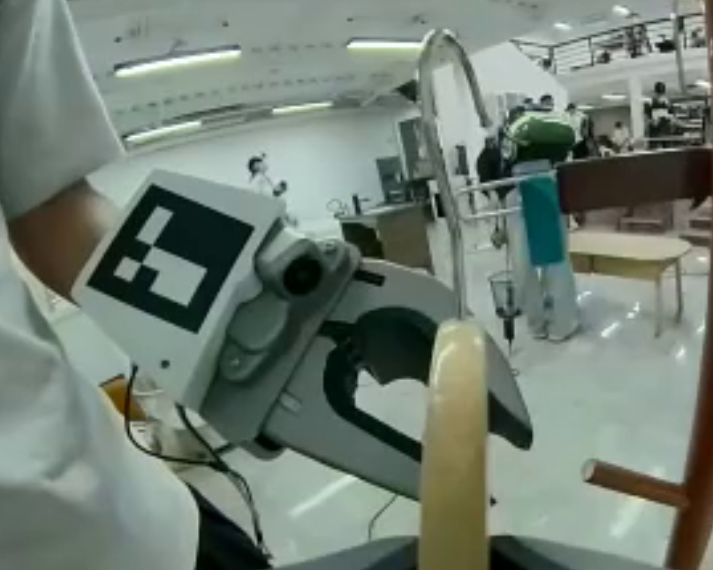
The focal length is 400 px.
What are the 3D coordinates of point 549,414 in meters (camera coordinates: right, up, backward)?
(0.865, -0.587, -1.600)

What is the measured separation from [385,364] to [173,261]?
112 millimetres

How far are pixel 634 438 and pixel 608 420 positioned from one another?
0.559 ft

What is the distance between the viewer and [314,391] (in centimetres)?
16.6

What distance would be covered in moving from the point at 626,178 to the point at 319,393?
0.192 m

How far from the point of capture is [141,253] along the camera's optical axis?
167 millimetres

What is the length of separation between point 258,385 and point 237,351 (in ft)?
0.056

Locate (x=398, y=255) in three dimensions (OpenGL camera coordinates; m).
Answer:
(0.367, 0.262, -3.549)

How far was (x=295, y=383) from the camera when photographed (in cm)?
17.0

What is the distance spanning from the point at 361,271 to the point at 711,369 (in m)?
0.208

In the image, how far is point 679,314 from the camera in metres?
1.992

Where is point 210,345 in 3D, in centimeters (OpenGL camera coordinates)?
(-6.0, -2.3, -16.3)

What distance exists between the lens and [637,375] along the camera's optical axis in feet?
5.313

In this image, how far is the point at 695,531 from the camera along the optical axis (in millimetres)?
191

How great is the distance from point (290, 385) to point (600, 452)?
1.585 m

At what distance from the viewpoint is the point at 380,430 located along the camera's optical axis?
0.158 m

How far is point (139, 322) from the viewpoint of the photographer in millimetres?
157

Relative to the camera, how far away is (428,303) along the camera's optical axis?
7.12 inches
